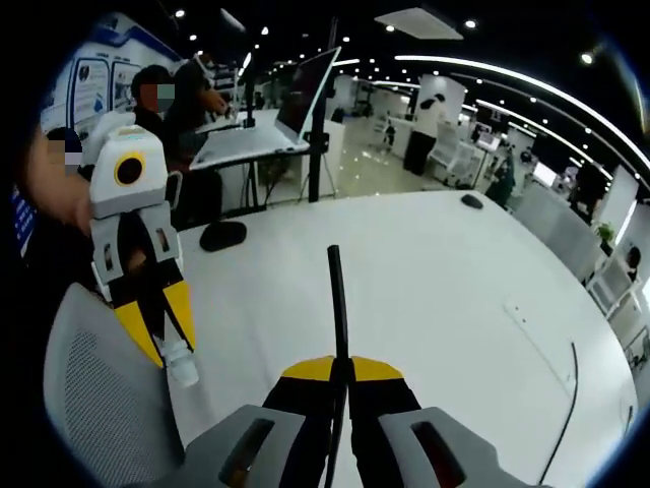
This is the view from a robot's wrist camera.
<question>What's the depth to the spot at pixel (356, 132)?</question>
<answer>The depth is 447.0 cm.</answer>
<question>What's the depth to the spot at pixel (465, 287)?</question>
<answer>The depth is 36.7 cm.</answer>
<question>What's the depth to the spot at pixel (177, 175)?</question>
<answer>The depth is 87.7 cm.</answer>
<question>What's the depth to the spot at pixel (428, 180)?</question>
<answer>The depth is 304.7 cm.</answer>
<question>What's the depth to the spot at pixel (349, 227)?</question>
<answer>The depth is 47.0 cm.</answer>
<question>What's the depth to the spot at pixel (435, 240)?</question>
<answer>The depth is 47.4 cm.</answer>
